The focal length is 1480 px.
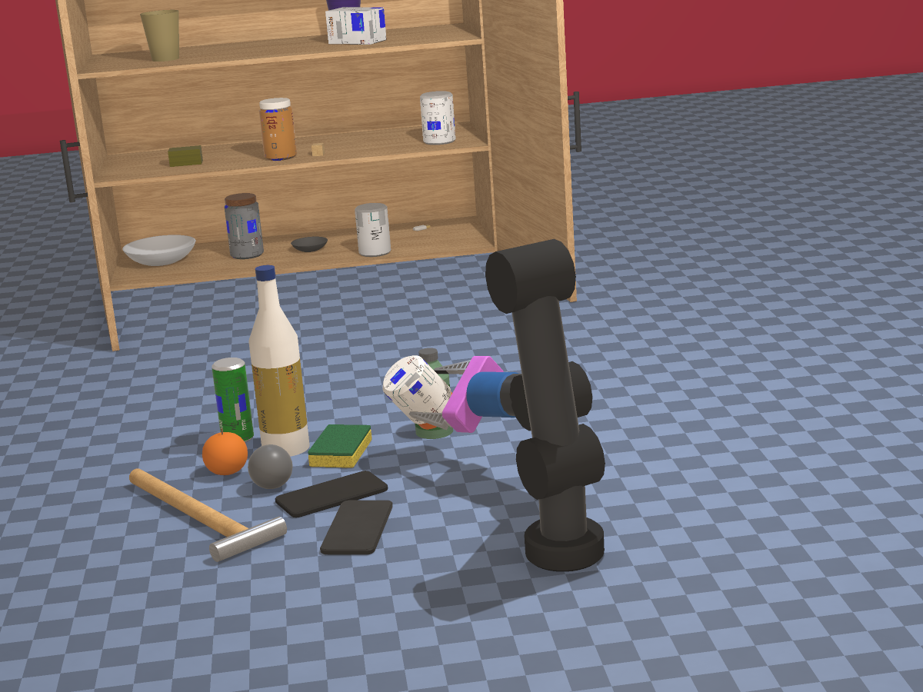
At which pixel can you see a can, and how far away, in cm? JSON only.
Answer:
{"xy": [233, 397], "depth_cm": 236.8}

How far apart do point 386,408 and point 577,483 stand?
67.1 centimetres

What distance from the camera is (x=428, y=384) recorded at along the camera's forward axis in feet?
7.274

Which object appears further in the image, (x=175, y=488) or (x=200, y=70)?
(x=200, y=70)

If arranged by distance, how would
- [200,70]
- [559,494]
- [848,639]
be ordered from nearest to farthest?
1. [848,639]
2. [559,494]
3. [200,70]

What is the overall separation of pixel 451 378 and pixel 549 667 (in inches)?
38.38

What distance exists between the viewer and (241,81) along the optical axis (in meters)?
3.481

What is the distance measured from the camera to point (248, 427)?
2.398 meters

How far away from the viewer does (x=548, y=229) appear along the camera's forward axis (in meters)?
3.025

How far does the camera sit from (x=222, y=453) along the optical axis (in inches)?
88.49

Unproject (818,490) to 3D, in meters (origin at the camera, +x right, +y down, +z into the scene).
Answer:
(0.504, 0.204, 2.090)

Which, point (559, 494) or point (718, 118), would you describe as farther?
point (718, 118)

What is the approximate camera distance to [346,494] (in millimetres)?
2168

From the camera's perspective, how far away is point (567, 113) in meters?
2.853

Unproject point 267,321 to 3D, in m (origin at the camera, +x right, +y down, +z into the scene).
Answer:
(-0.299, -0.037, 2.276)

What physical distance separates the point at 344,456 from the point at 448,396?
0.186m

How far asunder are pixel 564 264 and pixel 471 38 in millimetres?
1501

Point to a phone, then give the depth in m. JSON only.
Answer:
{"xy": [331, 494], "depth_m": 2.172}

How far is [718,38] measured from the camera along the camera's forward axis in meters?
5.045
